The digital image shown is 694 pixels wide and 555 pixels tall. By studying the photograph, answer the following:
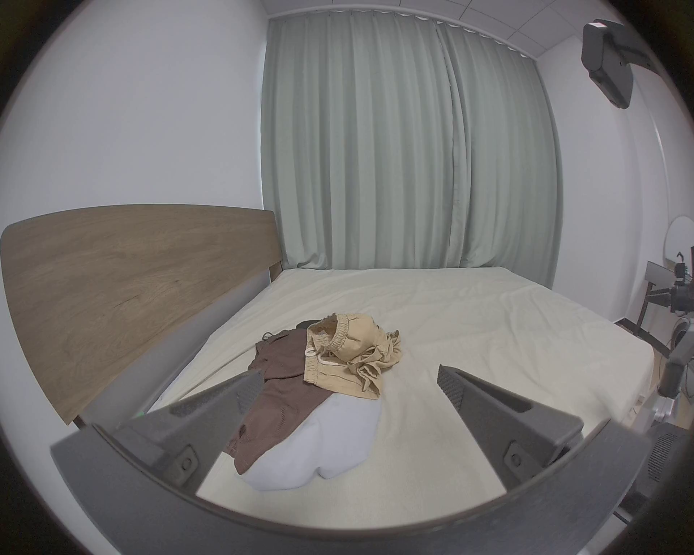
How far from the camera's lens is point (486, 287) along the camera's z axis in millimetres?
998

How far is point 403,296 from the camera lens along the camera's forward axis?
935 millimetres

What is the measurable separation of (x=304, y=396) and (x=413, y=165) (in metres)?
1.521

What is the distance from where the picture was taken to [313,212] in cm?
134.9

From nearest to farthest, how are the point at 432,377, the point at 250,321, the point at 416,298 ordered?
the point at 432,377, the point at 250,321, the point at 416,298

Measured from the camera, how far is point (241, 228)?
2.963 ft

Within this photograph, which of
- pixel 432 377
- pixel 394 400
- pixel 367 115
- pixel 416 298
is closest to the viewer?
pixel 394 400

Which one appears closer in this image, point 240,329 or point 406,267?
point 240,329

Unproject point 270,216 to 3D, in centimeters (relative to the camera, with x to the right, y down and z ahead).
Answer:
(-55.5, -44.2, 126.5)

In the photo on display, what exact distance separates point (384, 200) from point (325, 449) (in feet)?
4.709

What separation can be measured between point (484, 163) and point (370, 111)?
3.279 feet

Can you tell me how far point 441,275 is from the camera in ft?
4.150

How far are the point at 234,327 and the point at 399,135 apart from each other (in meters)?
1.592

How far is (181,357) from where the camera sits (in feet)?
1.535

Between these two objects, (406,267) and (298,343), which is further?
(406,267)

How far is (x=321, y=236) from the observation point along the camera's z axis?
1.437m

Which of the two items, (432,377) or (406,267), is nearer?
(432,377)

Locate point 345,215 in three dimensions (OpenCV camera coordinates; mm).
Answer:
(-14, -480, 1399)

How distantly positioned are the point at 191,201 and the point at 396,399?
1001 mm

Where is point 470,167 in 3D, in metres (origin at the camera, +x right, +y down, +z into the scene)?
(0.987, -0.879, 1.193)

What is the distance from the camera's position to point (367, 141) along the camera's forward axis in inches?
46.72

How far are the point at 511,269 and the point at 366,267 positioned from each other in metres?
1.445

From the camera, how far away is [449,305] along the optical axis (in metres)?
0.805
